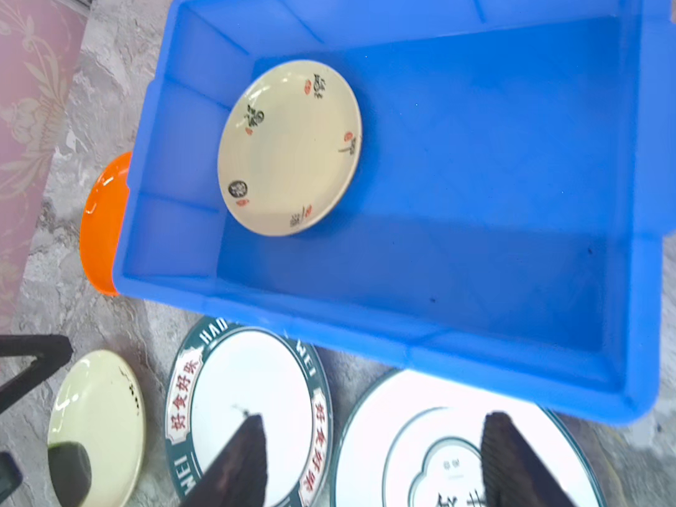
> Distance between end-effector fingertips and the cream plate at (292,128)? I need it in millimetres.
323 millimetres
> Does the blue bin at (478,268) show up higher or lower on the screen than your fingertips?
higher
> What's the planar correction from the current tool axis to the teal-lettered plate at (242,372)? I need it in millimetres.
112 millimetres left, 208 millimetres down
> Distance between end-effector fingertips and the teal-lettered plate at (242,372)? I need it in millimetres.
314 millimetres
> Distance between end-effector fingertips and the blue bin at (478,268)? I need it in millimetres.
215 millimetres
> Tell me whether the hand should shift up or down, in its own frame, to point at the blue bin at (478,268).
down
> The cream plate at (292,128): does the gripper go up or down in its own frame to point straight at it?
down
